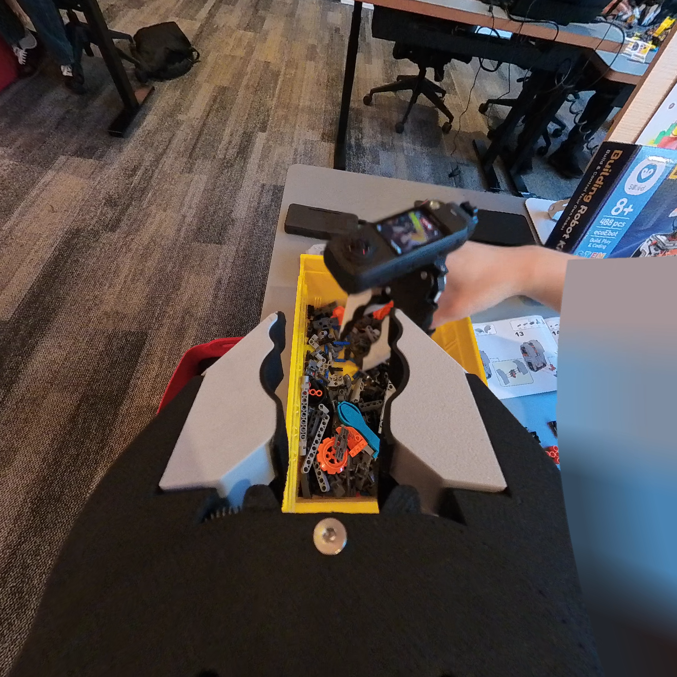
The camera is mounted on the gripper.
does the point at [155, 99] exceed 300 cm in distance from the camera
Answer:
no
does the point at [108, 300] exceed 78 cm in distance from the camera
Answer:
yes
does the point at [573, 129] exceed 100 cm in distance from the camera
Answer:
yes
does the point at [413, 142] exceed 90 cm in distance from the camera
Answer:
yes
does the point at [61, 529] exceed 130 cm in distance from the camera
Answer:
no
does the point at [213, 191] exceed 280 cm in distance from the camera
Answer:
no
